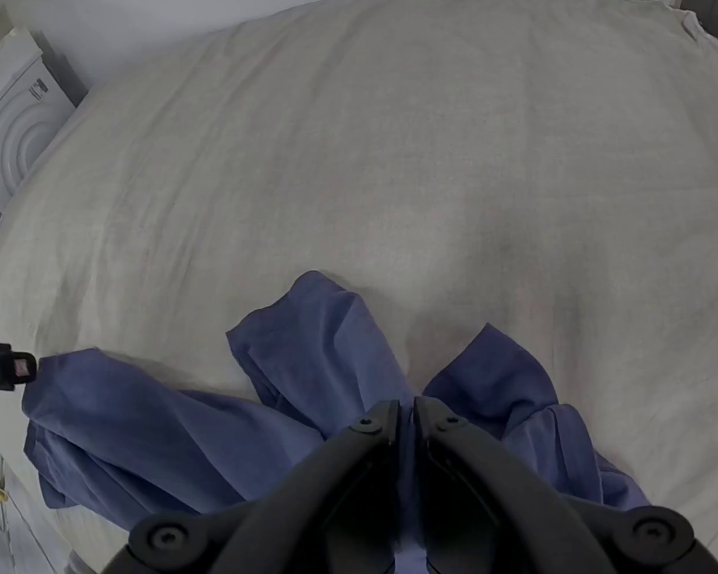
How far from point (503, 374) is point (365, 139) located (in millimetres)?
255

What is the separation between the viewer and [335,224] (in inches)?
10.95

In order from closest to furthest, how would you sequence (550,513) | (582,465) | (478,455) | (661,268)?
1. (550,513)
2. (478,455)
3. (582,465)
4. (661,268)

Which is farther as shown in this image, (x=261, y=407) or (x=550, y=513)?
(x=261, y=407)

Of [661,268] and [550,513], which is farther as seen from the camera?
[661,268]

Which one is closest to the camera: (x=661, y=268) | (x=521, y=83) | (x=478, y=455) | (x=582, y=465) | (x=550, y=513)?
(x=550, y=513)

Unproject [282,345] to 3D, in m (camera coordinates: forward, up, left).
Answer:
(0.233, -0.042, 0.055)

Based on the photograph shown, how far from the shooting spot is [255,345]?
0.783 ft

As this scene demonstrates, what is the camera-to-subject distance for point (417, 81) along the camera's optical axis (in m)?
0.337

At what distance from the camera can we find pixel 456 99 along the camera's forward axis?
1.004 ft

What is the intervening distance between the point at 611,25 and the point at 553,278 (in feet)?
1.732

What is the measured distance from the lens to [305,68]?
1.374 ft

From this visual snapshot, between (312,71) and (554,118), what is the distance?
336 mm

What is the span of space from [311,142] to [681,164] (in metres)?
0.390

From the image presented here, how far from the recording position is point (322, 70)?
402 millimetres

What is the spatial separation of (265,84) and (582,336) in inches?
20.14

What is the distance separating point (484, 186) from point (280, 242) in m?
0.182

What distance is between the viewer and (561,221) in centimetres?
22.1

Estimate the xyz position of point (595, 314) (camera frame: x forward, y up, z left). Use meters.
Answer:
(0.189, -0.023, -0.162)

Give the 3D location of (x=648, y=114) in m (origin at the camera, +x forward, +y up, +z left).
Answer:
(0.229, 0.186, -0.310)

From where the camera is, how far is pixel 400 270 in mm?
245

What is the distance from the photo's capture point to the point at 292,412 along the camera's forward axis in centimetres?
22.0

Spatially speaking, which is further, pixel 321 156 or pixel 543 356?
pixel 321 156
